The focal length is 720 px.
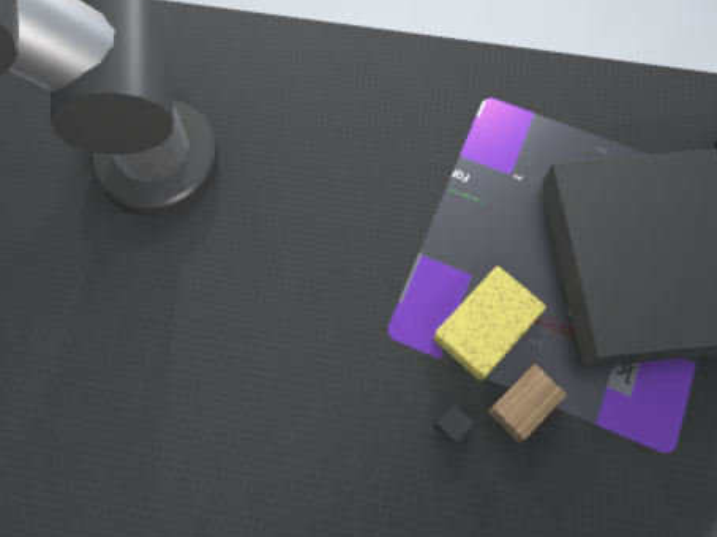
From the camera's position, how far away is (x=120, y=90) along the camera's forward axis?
609mm

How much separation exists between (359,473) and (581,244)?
1.079ft

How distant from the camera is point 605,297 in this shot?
2.450ft

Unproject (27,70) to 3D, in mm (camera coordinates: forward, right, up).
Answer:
(588, -275, 165)

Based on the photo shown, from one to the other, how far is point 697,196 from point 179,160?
0.566 m

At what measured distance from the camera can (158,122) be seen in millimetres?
659

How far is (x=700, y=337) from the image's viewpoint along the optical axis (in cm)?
73.5

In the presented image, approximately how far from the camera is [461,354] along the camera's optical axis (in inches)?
29.37

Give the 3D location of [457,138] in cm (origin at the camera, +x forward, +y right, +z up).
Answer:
(86.5, 11.8, 15.6)

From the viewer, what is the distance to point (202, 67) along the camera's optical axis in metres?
0.893

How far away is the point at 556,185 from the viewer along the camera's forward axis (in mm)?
793

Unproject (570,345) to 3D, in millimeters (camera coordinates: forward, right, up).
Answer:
(783, 226, -81)

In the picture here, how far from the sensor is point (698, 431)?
2.478 feet

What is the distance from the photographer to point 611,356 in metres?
0.727
